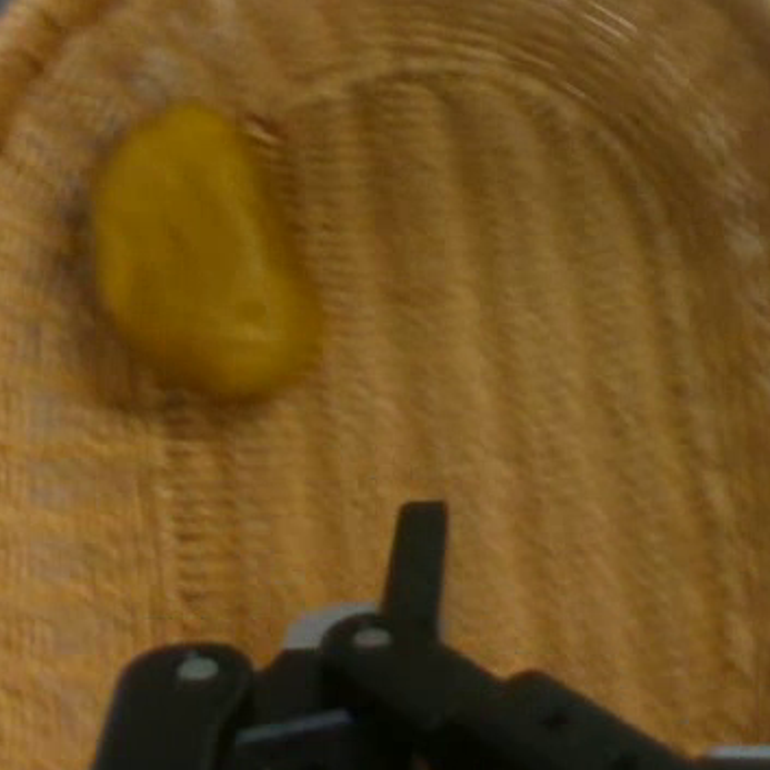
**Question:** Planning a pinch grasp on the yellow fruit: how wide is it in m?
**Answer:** 0.056

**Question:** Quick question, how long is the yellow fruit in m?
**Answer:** 0.085

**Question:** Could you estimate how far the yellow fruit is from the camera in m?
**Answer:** 0.368

